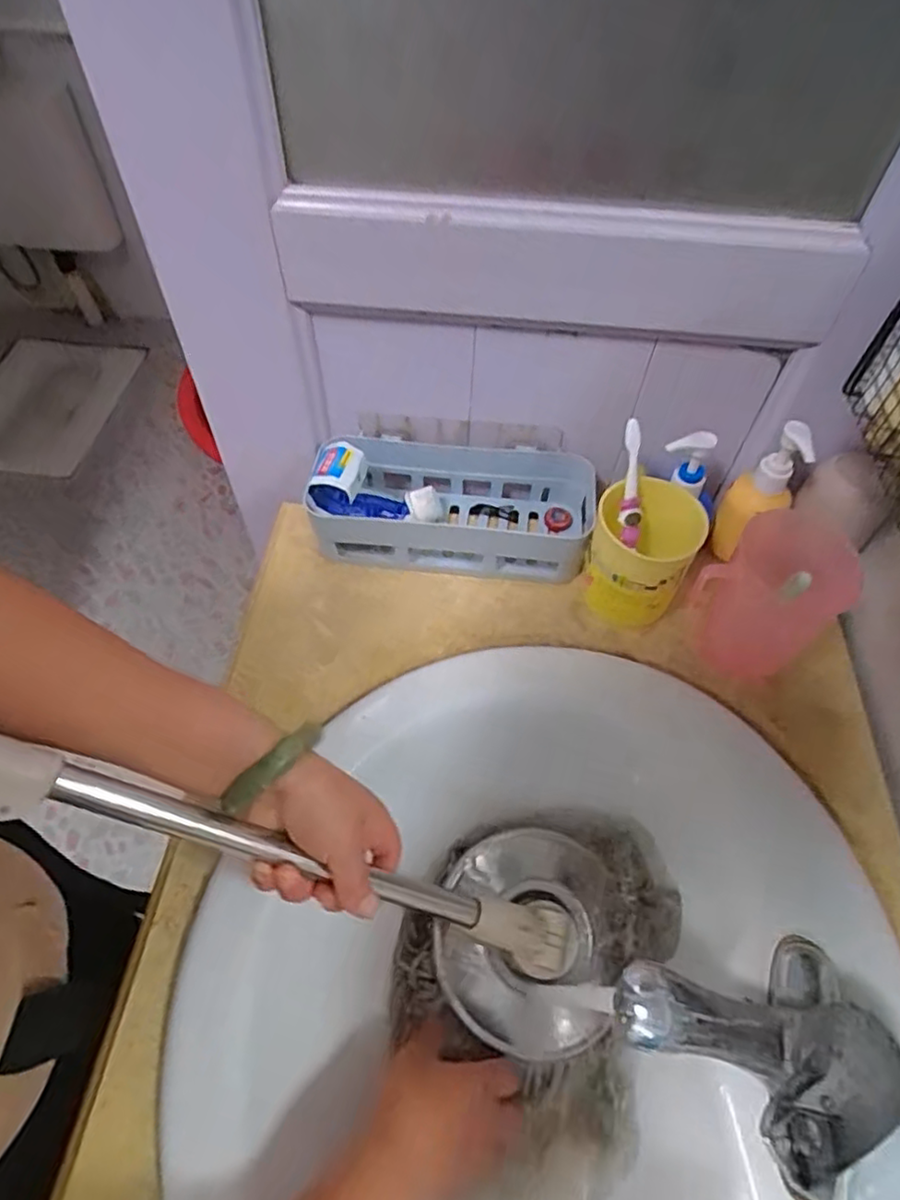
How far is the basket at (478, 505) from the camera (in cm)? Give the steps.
Opposite edges: (304, 497), (595, 519)
Physical size: about 26.3 cm
Apparent size = sqrt((595 - 304)^2 + (519 - 497)^2) = 292 px
Focal length: about 640 px
Depth = focal length * physical size / apparent size = 640 * 26.3 / 292 = 57.6 cm
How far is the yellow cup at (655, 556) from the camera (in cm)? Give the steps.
Opposite edges: (642, 475), (642, 628)
Physical size: about 12.8 cm
Apparent size = 628 - 475 = 153 px
Depth = focal length * physical size / apparent size = 640 * 12.8 / 153 = 53.5 cm
